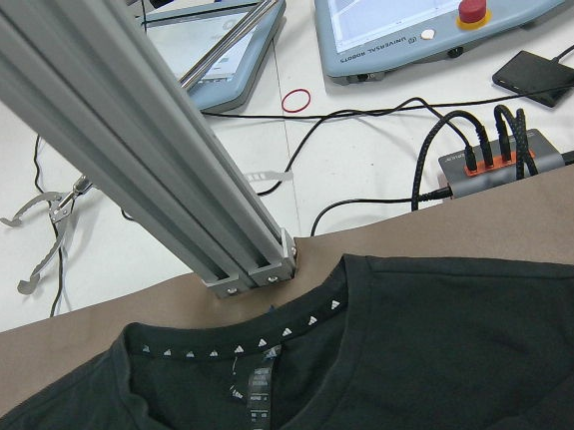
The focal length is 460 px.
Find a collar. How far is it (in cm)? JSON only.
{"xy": [266, 337], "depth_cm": 31.8}
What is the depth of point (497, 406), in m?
0.251
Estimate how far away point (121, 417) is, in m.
0.328
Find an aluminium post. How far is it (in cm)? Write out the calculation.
Pixel: (167, 169)
Endpoints: (90, 181), (178, 84)
Size in pixels = √((178 − 90)² + (181 − 84)²) = 131 px
Physical size ≈ 6.5 cm
Depth = focal length × physical size / size in pixels = 460 × 6.5 / 131 = 22.8 cm
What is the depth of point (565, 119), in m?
0.452
